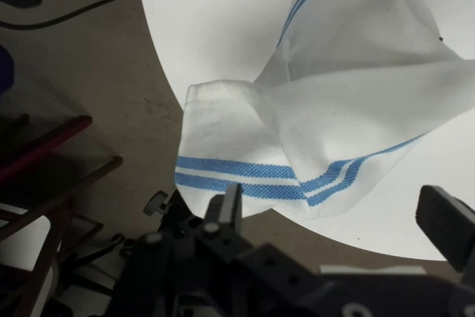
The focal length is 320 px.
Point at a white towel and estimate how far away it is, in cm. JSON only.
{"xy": [303, 133], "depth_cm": 19.8}
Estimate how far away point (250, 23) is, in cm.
42.8
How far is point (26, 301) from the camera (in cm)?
115.6
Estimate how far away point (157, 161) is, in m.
1.671
